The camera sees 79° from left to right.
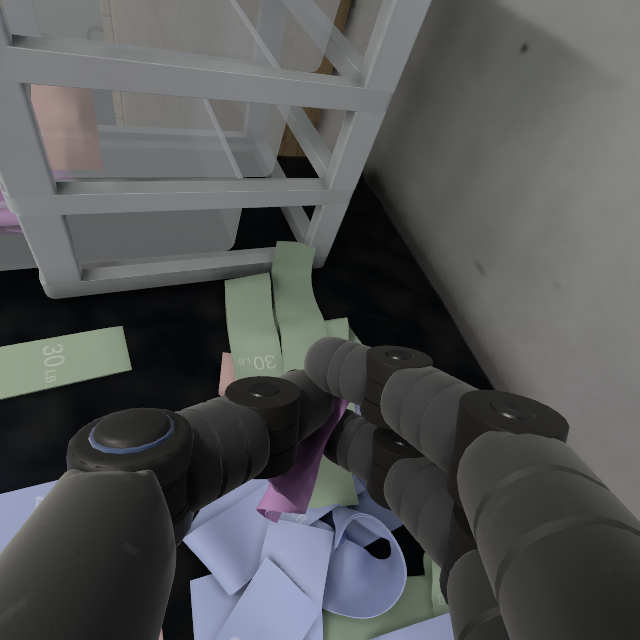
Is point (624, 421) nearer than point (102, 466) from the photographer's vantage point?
No

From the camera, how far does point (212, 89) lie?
0.901 feet

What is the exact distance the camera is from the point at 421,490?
0.367 feet

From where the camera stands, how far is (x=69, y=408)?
322 millimetres

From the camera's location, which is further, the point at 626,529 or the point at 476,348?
the point at 476,348

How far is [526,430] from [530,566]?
33 mm

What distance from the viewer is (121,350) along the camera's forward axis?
36.2cm

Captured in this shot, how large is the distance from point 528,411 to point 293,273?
0.397 m

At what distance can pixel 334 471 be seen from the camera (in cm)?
33.4

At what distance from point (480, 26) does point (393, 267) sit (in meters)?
0.300

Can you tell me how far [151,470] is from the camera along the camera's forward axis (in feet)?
0.272

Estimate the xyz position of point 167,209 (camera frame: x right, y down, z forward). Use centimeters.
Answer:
(-13.4, -9.7, 34.1)

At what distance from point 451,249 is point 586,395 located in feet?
0.805

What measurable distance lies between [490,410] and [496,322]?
0.438 metres

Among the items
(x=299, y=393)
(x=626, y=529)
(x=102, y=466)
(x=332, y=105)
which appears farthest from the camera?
(x=332, y=105)

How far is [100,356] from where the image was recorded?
352mm

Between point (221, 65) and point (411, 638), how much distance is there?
1.410ft

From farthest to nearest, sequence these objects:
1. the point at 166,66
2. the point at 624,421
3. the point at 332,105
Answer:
1. the point at 624,421
2. the point at 332,105
3. the point at 166,66

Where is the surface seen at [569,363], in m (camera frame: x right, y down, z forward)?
(0.263, 0.046, 0.408)

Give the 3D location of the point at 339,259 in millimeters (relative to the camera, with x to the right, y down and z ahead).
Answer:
(26, -81, 521)

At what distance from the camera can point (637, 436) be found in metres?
0.357

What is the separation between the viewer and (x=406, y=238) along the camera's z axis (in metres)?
0.630
